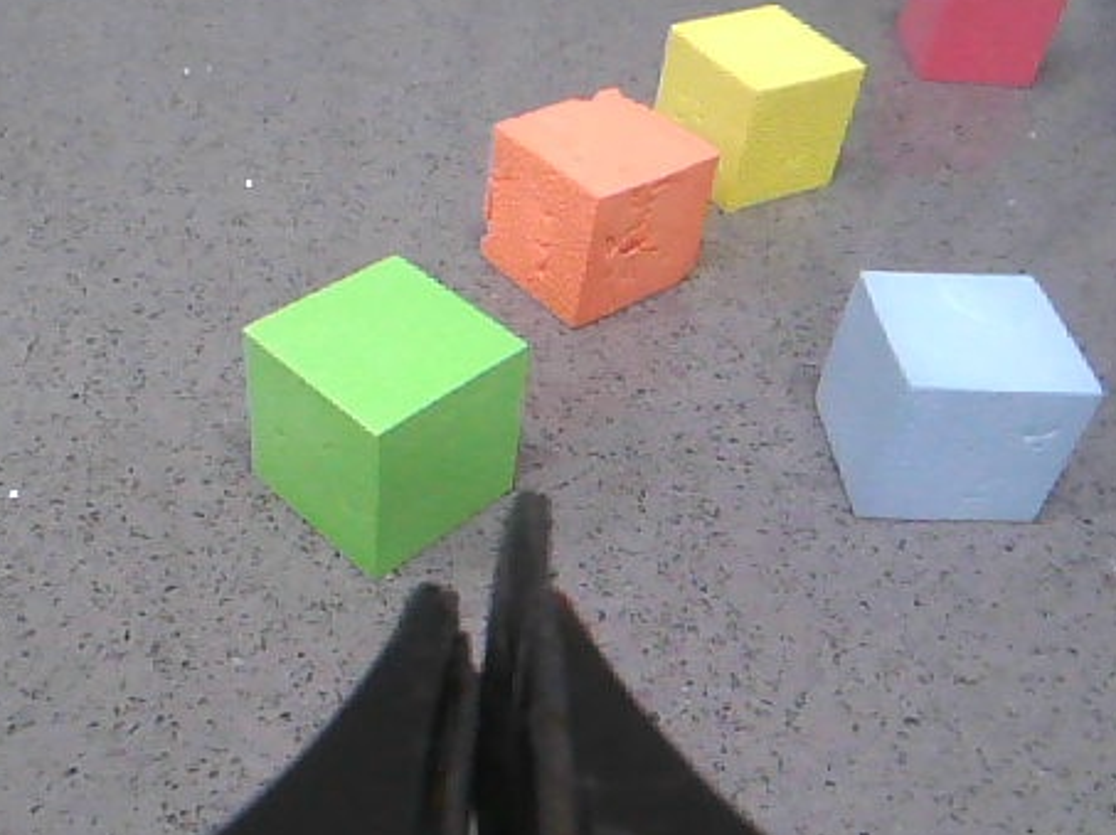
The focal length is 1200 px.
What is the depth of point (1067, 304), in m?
0.493
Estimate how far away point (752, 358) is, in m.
0.452
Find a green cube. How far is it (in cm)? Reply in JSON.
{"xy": [388, 387], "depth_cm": 33.3}
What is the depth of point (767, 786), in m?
0.320
